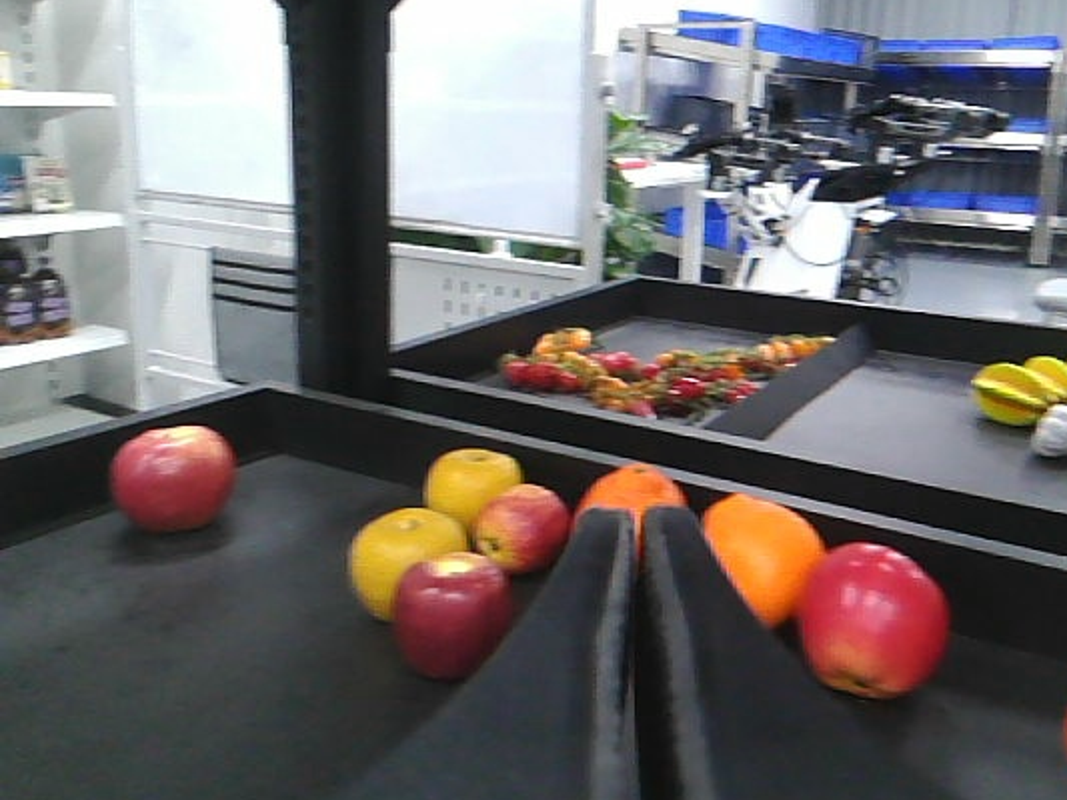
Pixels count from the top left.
**Which way in the image should the bright apple at (873, 613) be dragged so it ends up nearer the darker apple at (451, 613), left or right?**
left

**If the robot grabbed the darker apple at (451, 613) when it meant to grab the bright apple at (873, 613), did it err to the left or right?**
left

